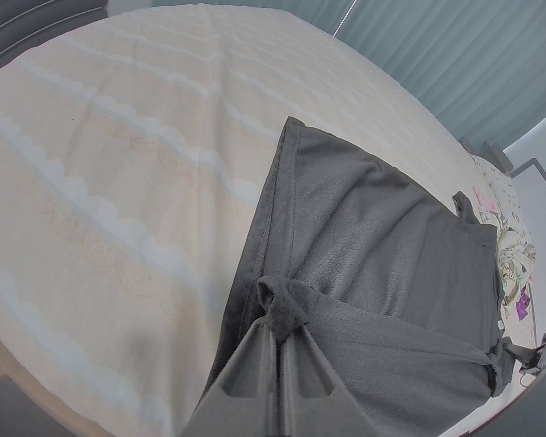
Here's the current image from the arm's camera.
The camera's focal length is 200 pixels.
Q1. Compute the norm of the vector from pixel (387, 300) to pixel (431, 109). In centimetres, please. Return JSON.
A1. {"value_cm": 178.8}

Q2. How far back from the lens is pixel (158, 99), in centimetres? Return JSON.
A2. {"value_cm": 15.4}

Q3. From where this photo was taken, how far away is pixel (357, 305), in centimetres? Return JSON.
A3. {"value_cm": 12.7}

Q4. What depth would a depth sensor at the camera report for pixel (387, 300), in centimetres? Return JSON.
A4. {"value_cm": 14.0}

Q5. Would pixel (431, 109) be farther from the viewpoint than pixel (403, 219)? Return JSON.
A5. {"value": true}

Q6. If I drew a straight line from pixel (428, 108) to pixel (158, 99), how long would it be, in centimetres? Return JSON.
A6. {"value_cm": 182.3}

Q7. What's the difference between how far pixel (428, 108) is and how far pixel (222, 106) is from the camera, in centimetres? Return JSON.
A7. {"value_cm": 98.2}

